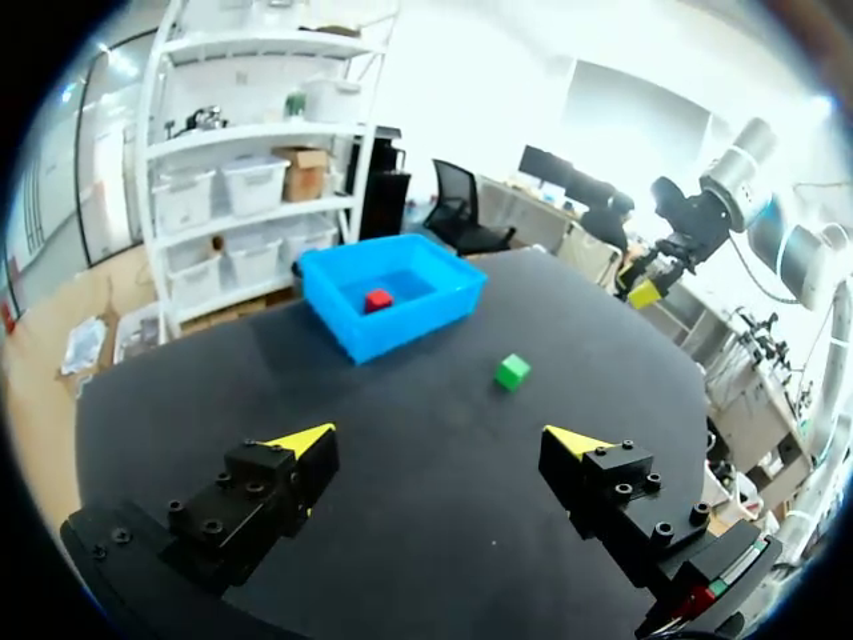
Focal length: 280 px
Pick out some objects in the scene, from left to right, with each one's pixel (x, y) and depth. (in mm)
cardboard box: [229, 314], 1184 mm
white metal shelf: [233, 295], 1147 mm
clear plastic storage box: [255, 184], 896 mm
cardboard box: [256, 306], 1287 mm
clear plastic storage box: [260, 264], 1194 mm
cardboard box: [305, 174], 1080 mm
clear plastic storage box: [328, 100], 905 mm
white metal shelf: [331, 203], 1274 mm
red cube: [376, 300], 376 mm
blue plastic bin: [432, 288], 492 mm
black office chair: [453, 219], 1763 mm
green cube: [512, 371], 339 mm
black computer monitor: [541, 164], 2622 mm

